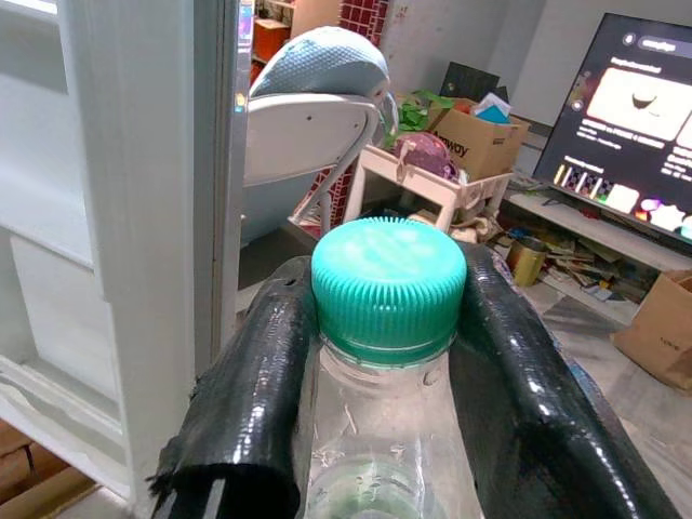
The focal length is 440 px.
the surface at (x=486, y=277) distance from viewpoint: 8.0 centimeters
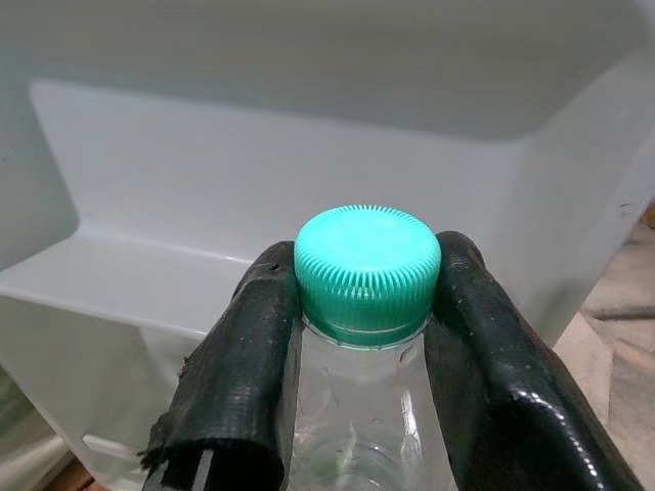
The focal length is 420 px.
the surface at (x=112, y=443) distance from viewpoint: 45.6 centimeters
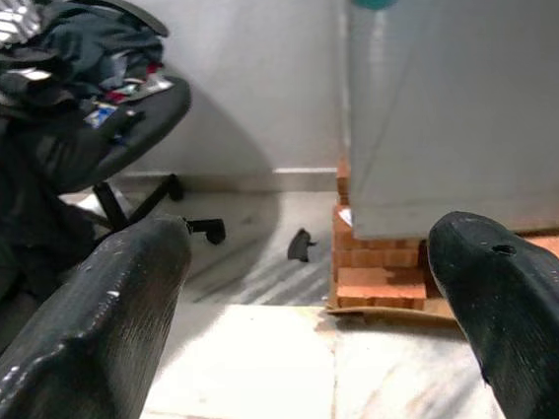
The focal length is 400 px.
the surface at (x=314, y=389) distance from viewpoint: 86.8 centimeters
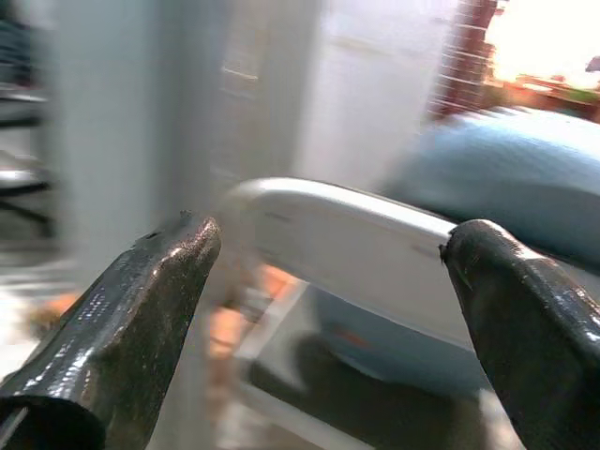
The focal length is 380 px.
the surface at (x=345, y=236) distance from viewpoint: 34.2 centimeters
